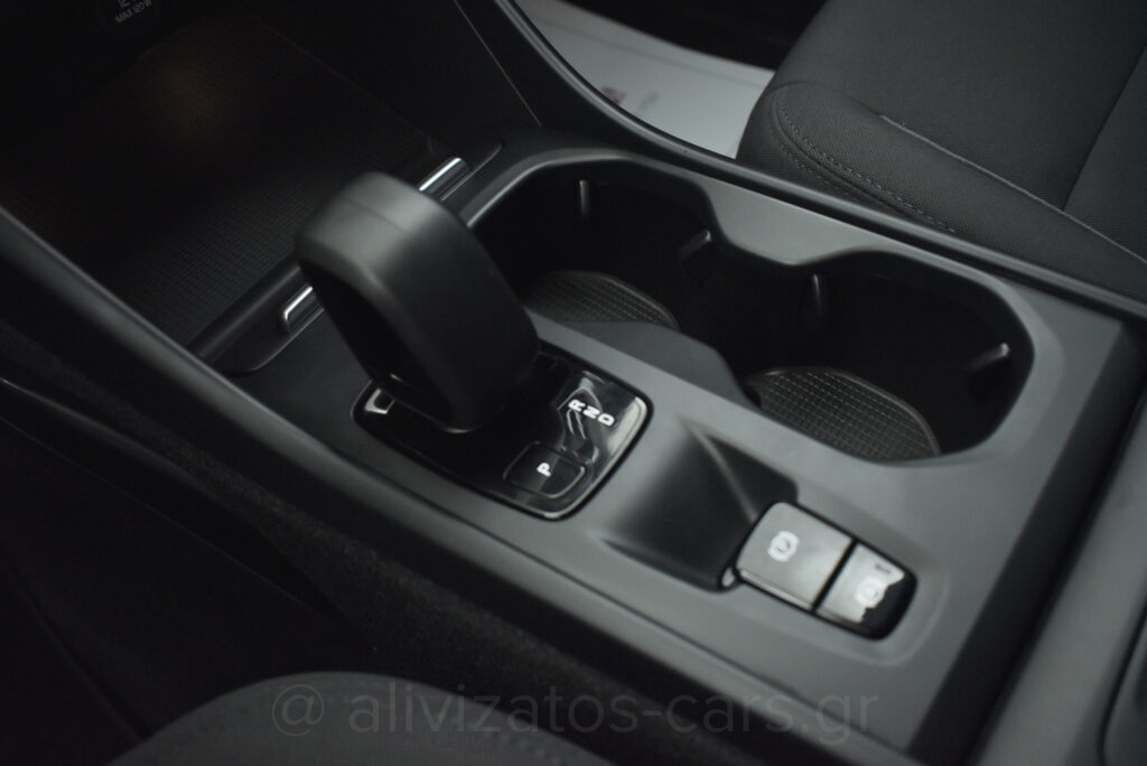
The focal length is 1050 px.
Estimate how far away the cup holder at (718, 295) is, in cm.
38.5
